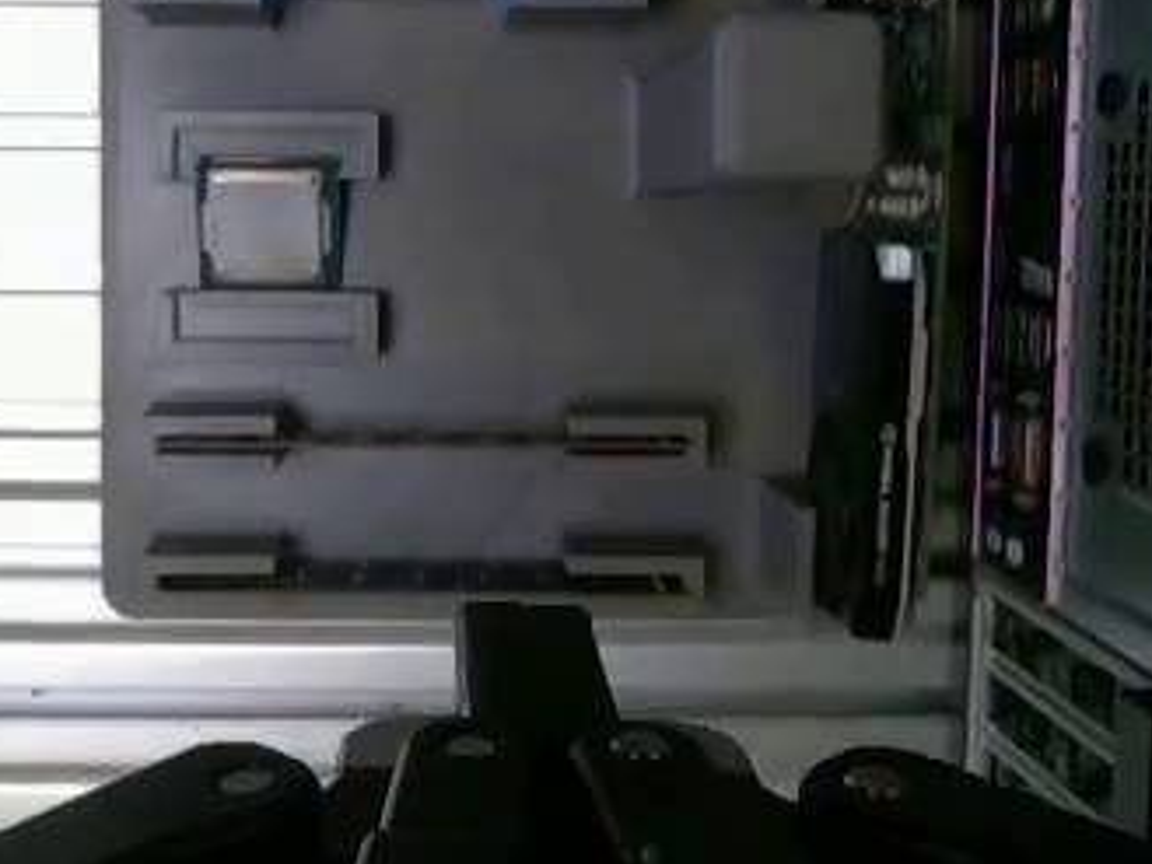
Which direction, right or left, would a camera pan that heads away from the small square chip at <271, 229>?
Answer:
right
To widen the gap between the small square chip at <271, 229> and the dark expansion card at <884, 432> by moving only the dark expansion card at <884, 432>, should it be shoved left or right in the image?
Answer:
right
A person stands in front of the camera, facing it. Which of their hands, left or right, is farther from the dark expansion card at <884, 432>?
Answer:
right
